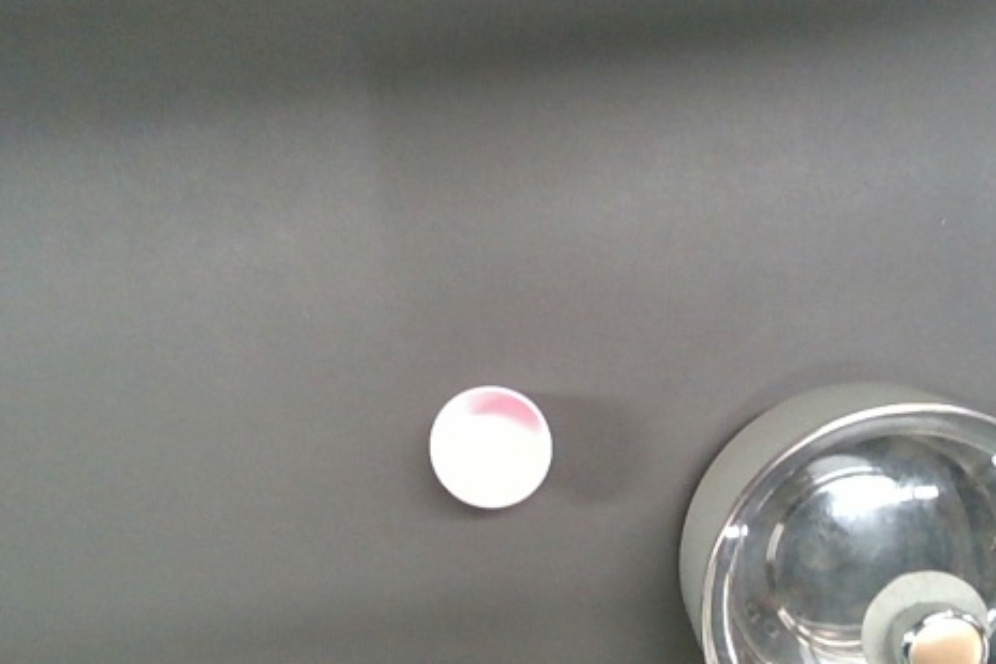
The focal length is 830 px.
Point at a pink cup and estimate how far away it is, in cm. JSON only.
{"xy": [493, 448], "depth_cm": 58.5}
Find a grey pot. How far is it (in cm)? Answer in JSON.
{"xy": [746, 485], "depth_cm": 47.4}
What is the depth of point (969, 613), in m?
0.426
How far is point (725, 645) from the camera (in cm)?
49.0
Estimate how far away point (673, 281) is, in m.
0.583
